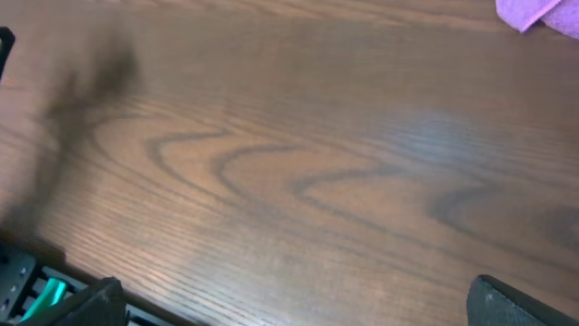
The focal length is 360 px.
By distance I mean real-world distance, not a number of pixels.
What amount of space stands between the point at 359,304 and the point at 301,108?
0.217 m

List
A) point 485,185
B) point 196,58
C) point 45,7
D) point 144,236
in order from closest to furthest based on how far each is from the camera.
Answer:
point 485,185 → point 144,236 → point 196,58 → point 45,7

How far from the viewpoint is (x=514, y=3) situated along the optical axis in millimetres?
365

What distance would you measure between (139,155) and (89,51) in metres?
0.221

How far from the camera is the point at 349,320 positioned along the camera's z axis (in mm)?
308

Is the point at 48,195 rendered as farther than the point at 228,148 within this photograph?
Yes

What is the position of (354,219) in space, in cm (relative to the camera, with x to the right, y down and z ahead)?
(6.3, 5.5, 34.2)

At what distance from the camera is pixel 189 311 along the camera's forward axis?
34.7 centimetres

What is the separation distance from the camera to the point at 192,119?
1.438 feet

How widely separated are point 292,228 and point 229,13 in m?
0.320

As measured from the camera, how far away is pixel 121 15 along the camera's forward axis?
0.553 m

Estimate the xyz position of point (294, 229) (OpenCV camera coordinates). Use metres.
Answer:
(0.005, 0.067, 0.353)

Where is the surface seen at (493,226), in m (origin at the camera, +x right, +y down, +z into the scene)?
(0.181, 0.056, 0.310)

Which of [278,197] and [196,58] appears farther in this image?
[196,58]

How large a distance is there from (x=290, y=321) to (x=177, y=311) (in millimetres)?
117

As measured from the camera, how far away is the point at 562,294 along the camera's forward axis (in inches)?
10.91

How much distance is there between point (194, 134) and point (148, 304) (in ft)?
0.641

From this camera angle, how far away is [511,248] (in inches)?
11.77

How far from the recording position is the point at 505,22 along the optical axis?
386 mm

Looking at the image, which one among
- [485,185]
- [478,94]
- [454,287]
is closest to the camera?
[454,287]

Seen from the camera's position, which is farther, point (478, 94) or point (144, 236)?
point (144, 236)

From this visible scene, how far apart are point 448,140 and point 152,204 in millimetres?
328

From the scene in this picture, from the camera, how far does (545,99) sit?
0.342m
